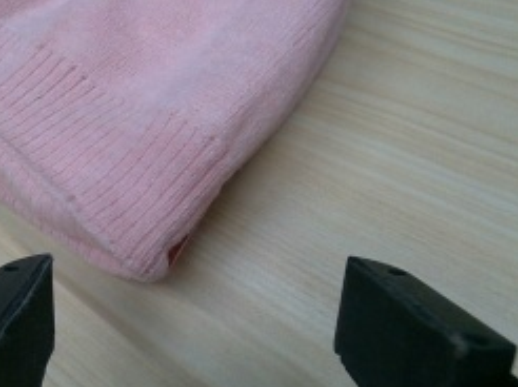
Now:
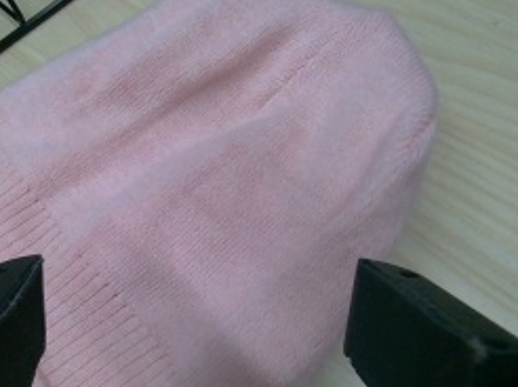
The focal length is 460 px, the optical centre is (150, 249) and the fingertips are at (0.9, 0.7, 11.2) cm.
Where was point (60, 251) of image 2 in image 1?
[21, 50]
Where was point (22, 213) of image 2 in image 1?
out of view
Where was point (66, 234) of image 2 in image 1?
[25, 37]
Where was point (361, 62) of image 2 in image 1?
out of view
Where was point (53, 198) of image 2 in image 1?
[11, 18]
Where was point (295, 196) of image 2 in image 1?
out of view
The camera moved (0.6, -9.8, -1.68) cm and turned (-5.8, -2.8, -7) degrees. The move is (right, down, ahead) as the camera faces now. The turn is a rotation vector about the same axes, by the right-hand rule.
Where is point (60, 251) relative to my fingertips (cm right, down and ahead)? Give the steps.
Match in image 1: (21, 50)
Lens distortion: small
Without the rotation = (21, 50) rotated by (5.8, 2.8, 7) degrees = (68, -19)
Disparity in y = -19 - 251 = -270 px
Pixels from centre = -19 - 249 = -268 px
Depth = (focal length * move down - pixels from centre * move ahead) / disparity = (460 * (-9.8) - (-268) * (-1.68)) / (-270) = (-4508 - 450.24) / (-270) = -4958.24 / (-270) = 18.4 cm
Right of the camera = (x - centre x) * depth / focal length = (60 - 150) * 18.4 / 460 = -3.6 cm
Down from the camera = (y - centre y) * depth / focal length = (251 - 249) * 18.4 / 460 = 0.1 cm
Offset = (right, down, depth) - fingertips = (-3.6, 0.1, 18.4) - (0.9, 0.7, 11.2) = (-4.5, -0.6, 7.2) cm
Between the fingers? no
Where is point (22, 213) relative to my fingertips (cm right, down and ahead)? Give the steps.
Match in image 1: out of view, so can't triangulate
Depth by eye ≈ 19.3 cm
Right of the camera = (x - centre x) * depth / focal length = (22 - 150) * 19.3 / 460 = -5.4 cm
Down from the camera = (y - centre y) * depth / focal length = (213 - 249) * 19.3 / 460 = -1.5 cm
Offset = (right, down, depth) - fingertips = (-5.4, -1.5, 19.3) - (0.9, 0.7, 11.2) = (-6.3, -2.2, 8.1) cm
Between the fingers? no
